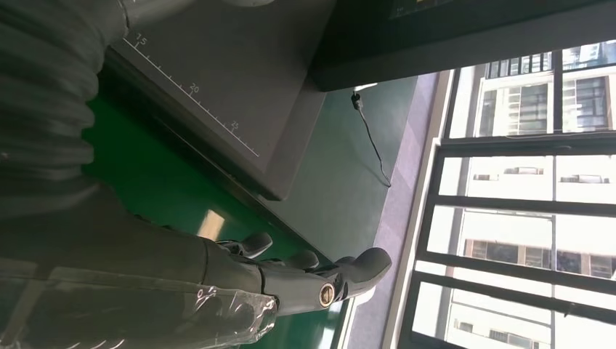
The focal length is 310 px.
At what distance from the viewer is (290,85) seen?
34.1 centimetres

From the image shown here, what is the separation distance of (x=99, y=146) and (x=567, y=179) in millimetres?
2864

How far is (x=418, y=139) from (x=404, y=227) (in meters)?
0.743

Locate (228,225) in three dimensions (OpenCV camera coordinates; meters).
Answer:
(-0.092, 0.054, 0.367)

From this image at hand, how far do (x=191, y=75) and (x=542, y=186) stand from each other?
2756mm

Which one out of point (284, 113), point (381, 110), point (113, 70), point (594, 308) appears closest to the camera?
point (113, 70)

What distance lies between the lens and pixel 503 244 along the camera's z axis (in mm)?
2235

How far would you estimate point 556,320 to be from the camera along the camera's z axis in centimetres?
191.4

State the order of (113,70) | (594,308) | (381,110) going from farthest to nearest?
(594,308)
(381,110)
(113,70)

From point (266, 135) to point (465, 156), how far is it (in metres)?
2.740

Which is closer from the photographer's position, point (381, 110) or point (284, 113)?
point (284, 113)

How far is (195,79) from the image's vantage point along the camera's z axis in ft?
0.818

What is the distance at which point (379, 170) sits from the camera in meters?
0.602

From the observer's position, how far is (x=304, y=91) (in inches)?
14.23

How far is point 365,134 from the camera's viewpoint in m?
0.548

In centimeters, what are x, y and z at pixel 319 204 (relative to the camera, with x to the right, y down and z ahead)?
(1.9, 3.7, 44.3)

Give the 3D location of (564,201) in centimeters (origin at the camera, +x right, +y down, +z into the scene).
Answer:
(182.2, 15.8, 219.2)

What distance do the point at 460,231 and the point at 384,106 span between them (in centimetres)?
214.7

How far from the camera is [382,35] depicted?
0.324m

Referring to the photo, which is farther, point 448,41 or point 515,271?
point 515,271

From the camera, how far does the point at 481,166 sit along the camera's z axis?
2.570 meters

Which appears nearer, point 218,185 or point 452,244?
point 218,185

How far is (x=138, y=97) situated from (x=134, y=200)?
0.100 m
